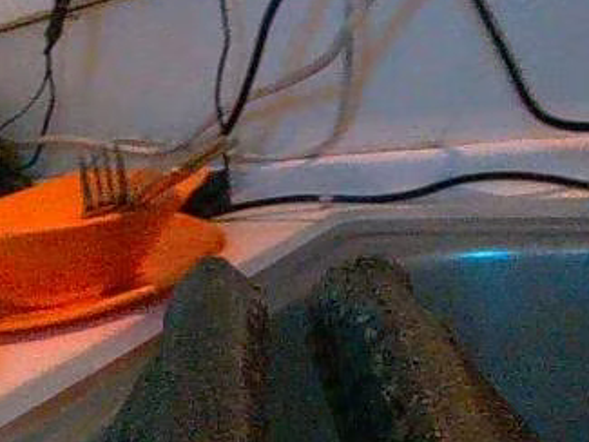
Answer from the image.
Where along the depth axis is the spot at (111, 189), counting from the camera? about 17.1 in
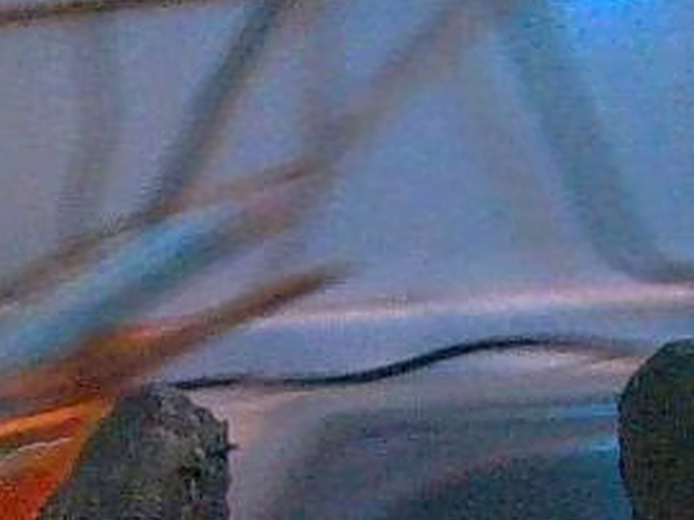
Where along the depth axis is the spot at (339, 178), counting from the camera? about 20.0 in
